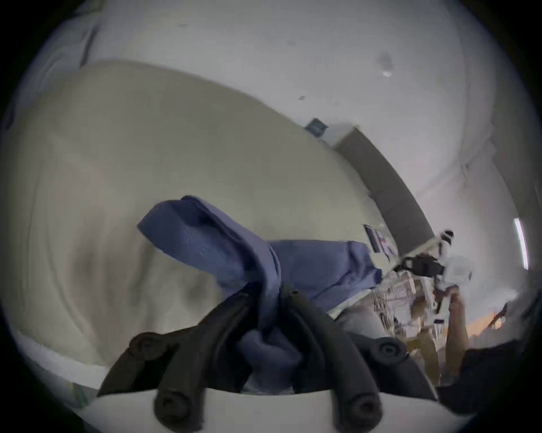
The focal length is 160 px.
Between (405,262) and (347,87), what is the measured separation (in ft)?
4.332

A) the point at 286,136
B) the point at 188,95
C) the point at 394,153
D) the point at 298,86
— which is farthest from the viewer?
the point at 394,153

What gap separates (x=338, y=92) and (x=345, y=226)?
3.699 ft

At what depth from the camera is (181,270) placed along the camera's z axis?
0.572 ft

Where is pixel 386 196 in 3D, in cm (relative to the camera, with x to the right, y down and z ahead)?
(82.2, -14.6, 94.4)

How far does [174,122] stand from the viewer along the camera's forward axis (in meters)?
0.293

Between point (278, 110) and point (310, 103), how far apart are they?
0.264 metres

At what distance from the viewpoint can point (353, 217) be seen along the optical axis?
64.7 cm

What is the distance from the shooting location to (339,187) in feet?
2.413

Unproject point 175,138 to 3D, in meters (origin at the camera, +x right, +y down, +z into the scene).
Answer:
(-0.201, -0.164, 0.271)

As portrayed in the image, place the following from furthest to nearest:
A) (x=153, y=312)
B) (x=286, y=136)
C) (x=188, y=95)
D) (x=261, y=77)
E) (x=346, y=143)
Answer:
(x=346, y=143), (x=261, y=77), (x=286, y=136), (x=188, y=95), (x=153, y=312)

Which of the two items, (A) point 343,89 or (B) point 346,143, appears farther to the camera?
(B) point 346,143

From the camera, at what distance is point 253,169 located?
375mm

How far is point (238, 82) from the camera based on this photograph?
77.1 cm

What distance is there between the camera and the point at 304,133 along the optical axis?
97.6cm

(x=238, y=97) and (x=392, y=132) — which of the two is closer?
(x=238, y=97)

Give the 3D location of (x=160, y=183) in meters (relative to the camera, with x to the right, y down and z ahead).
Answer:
(-0.174, -0.053, 0.210)

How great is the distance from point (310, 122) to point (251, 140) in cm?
99.1

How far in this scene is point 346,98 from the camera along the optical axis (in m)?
0.995

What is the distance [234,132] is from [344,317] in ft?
2.010

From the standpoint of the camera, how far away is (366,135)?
138.5 cm

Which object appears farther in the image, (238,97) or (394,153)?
(394,153)

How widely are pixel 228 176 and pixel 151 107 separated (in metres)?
0.301
